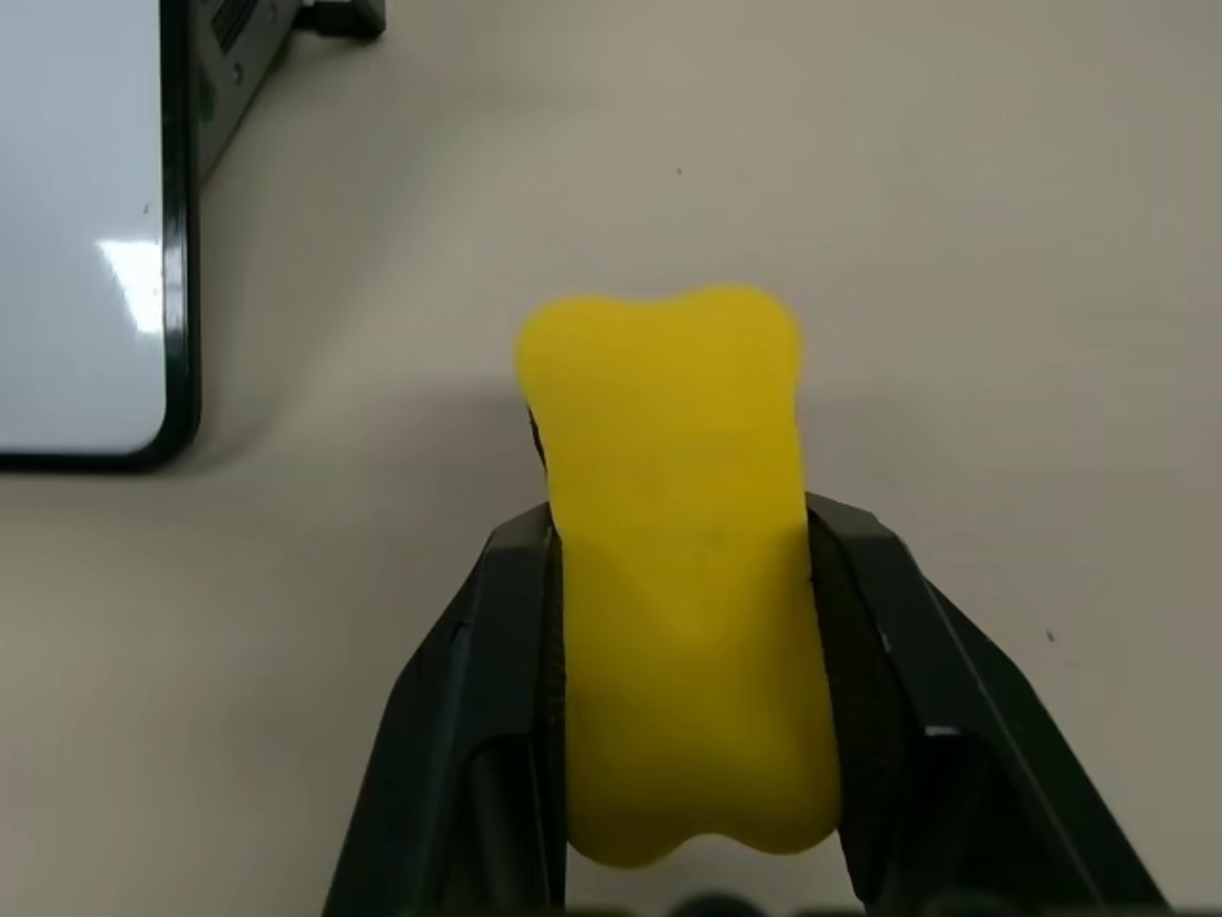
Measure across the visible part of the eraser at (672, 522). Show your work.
Physical span: about 6.1 cm
Edge pixels: (652, 300), (702, 831)
Apparent span = sqrt((702 - 652)^2 + (831 - 300)^2) = 533 px
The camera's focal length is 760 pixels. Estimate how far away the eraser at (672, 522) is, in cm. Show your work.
Depth = focal length * physical span / apparent span = 760 * 6.1 / 533 = 8.7 cm
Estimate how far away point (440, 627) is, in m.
0.071
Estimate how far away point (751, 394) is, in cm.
9.2
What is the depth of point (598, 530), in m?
0.085
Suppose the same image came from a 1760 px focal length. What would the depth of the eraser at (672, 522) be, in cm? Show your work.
Depth = focal length * physical span / apparent span = 1760 * 6.1 / 533 = 20.1 cm
